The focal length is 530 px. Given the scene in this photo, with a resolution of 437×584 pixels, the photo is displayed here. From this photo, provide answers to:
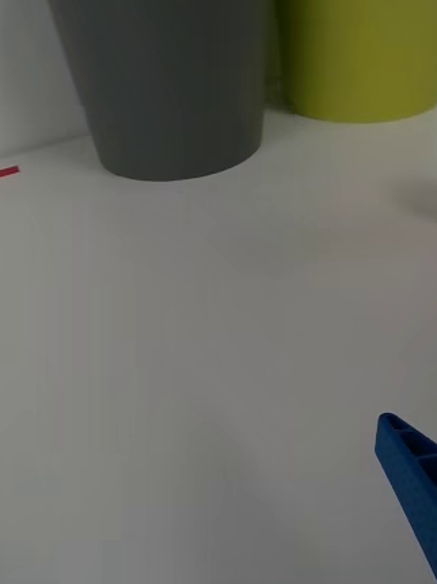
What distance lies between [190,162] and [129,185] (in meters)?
0.06

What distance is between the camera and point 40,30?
19.10 inches

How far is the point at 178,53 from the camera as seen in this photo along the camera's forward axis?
1.255ft

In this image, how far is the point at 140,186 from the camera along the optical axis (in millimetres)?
445

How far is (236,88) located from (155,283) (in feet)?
0.61

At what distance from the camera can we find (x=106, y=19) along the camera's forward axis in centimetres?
36.8

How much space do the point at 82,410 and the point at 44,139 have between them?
0.38 metres

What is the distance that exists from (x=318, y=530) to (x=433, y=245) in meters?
0.21

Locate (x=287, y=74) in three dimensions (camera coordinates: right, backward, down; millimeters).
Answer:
(69, -540, -221)

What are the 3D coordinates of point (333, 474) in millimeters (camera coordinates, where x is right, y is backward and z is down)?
(45, -216, 72)

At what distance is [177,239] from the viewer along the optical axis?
0.37 metres

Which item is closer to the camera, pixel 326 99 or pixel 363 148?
pixel 363 148

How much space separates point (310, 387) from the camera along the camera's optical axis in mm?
253

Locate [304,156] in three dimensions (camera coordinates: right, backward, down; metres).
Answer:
(0.074, -0.465, -0.117)

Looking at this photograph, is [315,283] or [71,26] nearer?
[315,283]

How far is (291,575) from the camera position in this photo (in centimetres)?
18.6

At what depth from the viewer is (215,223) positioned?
0.39 metres

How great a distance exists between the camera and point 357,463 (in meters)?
0.22

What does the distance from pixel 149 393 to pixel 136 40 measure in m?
0.26

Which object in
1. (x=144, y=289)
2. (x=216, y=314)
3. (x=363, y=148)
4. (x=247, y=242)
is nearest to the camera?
(x=216, y=314)

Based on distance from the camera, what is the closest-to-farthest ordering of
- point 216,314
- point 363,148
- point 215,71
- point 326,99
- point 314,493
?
point 314,493, point 216,314, point 215,71, point 363,148, point 326,99

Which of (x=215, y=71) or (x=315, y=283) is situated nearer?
(x=315, y=283)

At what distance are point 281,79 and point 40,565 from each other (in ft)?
1.68
